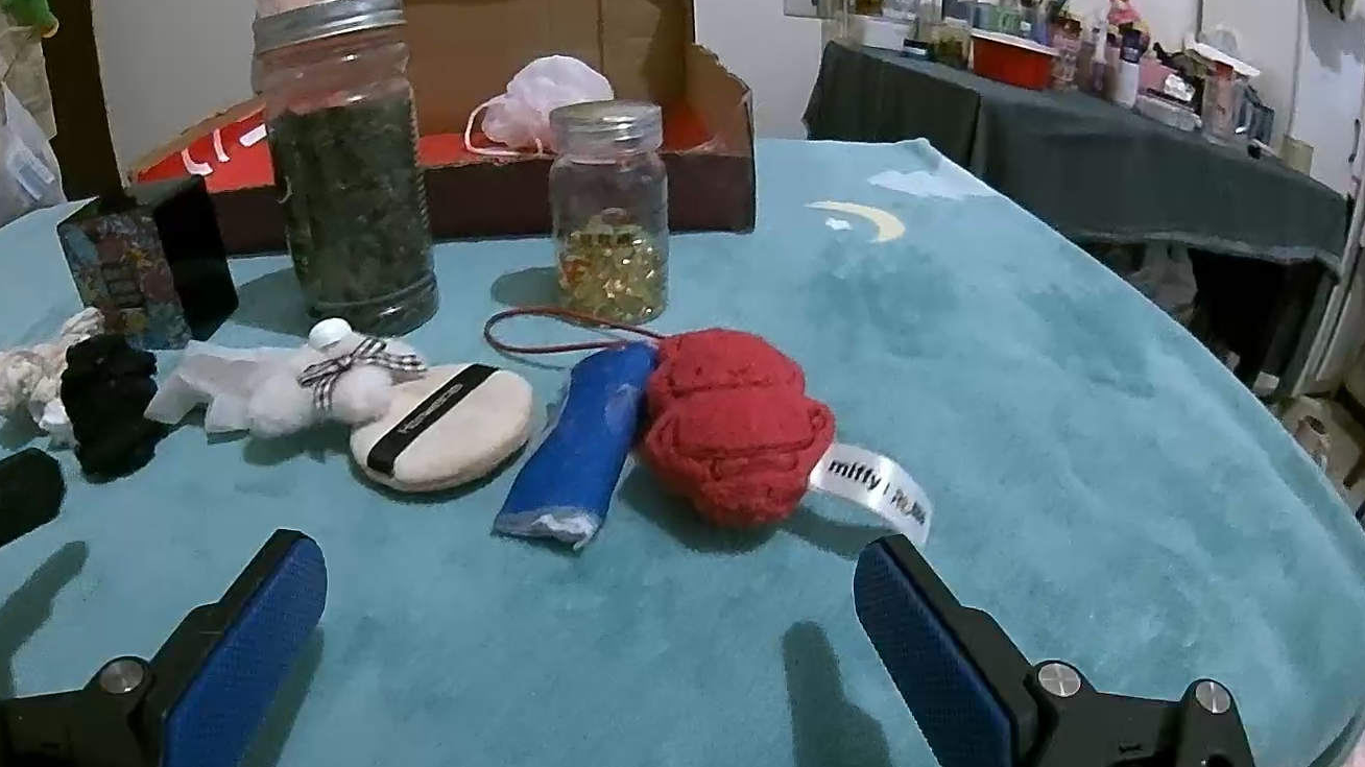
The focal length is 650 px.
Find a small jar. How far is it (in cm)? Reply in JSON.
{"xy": [605, 171], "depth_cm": 21.2}
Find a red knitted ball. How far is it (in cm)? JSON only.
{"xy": [739, 435], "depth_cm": 13.8}
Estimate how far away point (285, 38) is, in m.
0.176
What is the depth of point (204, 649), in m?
0.069
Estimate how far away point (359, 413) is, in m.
0.170
